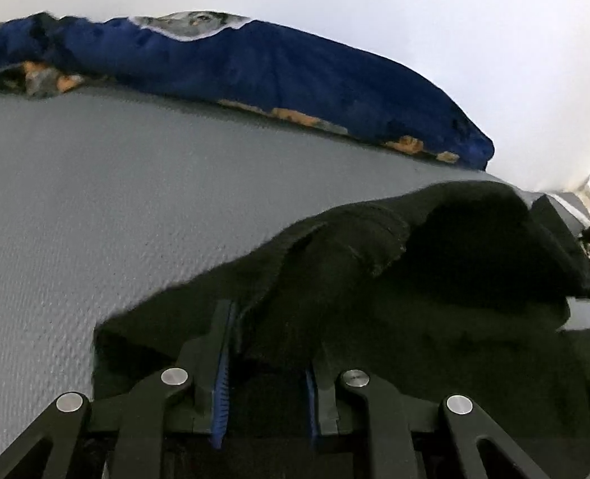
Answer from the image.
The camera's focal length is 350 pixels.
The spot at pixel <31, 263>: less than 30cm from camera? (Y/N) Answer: Y
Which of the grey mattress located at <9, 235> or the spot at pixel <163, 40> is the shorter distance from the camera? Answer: the grey mattress located at <9, 235>
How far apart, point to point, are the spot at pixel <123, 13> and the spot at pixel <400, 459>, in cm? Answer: ~50.4cm
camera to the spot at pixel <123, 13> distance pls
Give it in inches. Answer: ~13.4in
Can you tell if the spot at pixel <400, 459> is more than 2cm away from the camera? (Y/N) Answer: Y
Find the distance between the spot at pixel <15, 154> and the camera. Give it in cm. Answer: ~22.3cm
